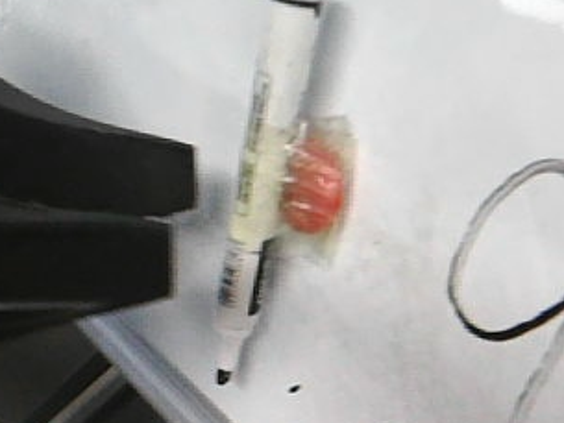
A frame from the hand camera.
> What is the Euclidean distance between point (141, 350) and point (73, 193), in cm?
about 12.1 cm
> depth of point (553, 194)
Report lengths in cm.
about 22.7 cm
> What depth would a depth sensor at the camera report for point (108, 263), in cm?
about 23.3 cm
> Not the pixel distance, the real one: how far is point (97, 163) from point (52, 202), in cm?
about 1.8 cm
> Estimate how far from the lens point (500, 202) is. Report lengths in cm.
about 23.9 cm
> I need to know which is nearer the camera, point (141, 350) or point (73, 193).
point (73, 193)
